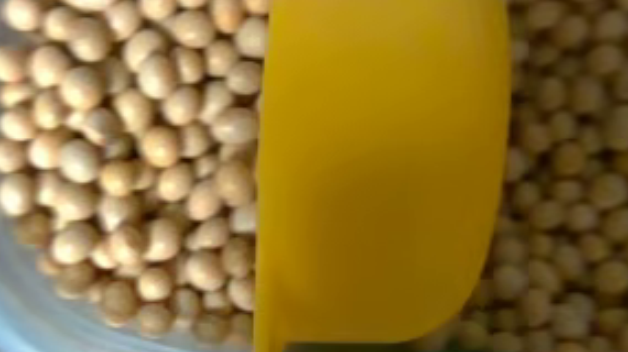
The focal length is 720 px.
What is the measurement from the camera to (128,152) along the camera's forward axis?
11.4 centimetres

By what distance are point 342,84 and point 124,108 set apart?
0.124ft

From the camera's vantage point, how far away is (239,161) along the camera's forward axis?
11.3cm

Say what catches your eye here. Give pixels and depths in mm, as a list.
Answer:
- scoop [380, 146]: 97 mm

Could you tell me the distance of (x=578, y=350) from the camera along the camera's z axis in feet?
0.40

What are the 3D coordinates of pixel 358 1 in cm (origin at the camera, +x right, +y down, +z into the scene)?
(0.5, -2.3, 9.9)

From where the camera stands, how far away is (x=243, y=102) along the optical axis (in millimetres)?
115

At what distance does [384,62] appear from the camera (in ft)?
0.32

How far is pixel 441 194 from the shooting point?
0.328 ft

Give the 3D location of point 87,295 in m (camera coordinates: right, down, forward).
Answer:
(-0.037, 0.019, 0.111)

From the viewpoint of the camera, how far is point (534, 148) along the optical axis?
12.1cm

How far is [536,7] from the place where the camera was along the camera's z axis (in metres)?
0.12

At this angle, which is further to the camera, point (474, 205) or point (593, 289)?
point (593, 289)

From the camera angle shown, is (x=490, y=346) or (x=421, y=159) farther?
(x=490, y=346)

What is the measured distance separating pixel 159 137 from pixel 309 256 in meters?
0.03

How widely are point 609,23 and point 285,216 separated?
62mm
